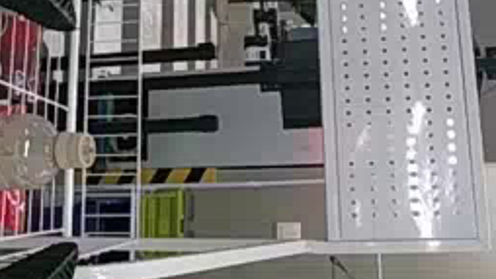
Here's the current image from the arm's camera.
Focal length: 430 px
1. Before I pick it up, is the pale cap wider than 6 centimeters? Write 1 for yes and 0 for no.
0
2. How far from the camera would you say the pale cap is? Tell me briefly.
Close to 34.2 centimeters.
